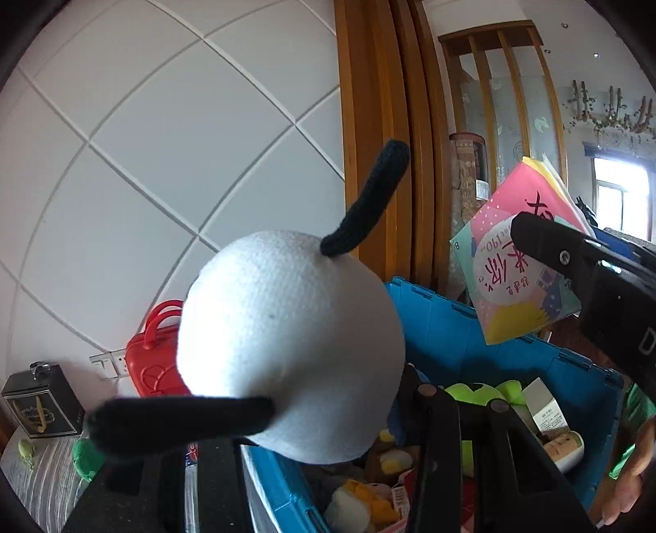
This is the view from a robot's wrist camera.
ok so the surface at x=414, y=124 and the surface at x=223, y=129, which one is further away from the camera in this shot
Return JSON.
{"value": "surface at x=414, y=124"}

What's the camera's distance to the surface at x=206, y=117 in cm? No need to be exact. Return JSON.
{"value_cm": 50}

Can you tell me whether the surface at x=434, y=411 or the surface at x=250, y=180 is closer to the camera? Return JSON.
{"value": "surface at x=434, y=411"}

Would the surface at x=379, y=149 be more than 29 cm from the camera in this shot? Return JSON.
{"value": true}

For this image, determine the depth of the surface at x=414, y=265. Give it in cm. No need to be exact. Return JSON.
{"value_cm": 88}

